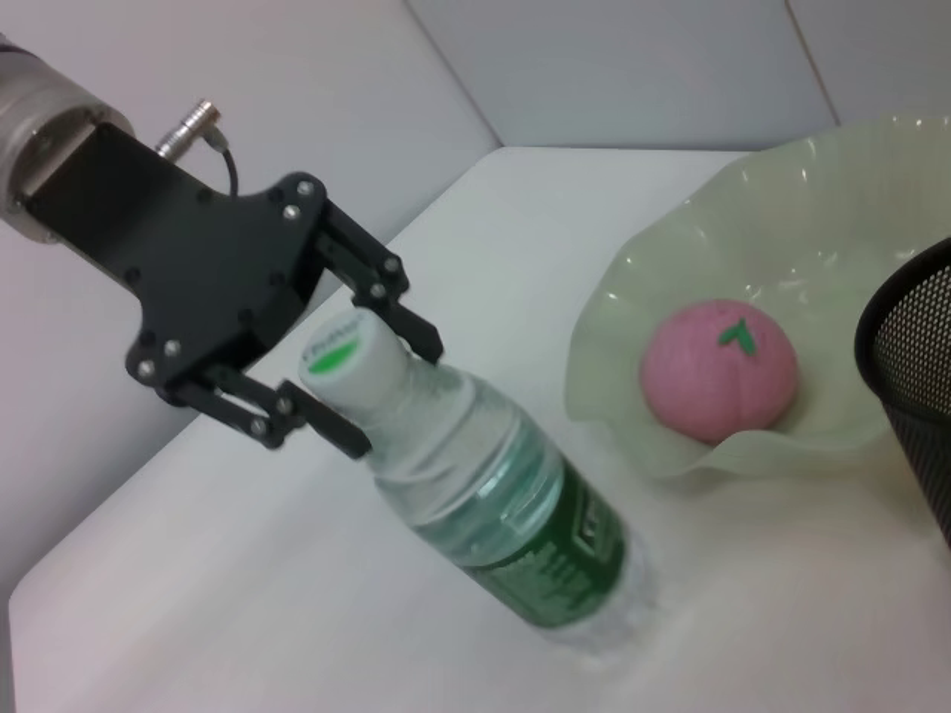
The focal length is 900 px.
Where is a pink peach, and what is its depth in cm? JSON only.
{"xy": [721, 370], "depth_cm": 38.1}
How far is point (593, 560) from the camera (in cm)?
35.8
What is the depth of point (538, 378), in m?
0.547
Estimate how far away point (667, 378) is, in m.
0.392
